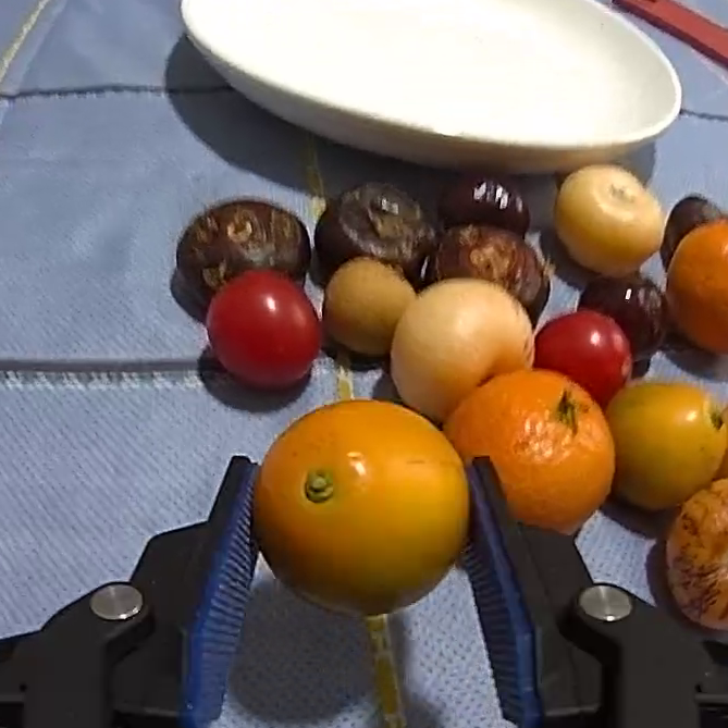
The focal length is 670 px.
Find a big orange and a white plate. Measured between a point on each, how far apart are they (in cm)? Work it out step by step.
Big orange: at (358, 491), depth ≈ 10.0 cm
White plate: at (419, 54), depth ≈ 34.1 cm
Difference in the image plane ≈ 16.9 cm
Depth difference = 34.1 − 10.0 = 24.1 cm
Distance = √(difference in the image plane² + depth difference²) = √(16.9² + 24.1²) = 29.4 cm
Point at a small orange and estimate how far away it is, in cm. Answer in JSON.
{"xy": [540, 428], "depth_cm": 15.1}
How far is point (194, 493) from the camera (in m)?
0.168
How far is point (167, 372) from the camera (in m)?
0.193
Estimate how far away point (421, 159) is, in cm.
24.8
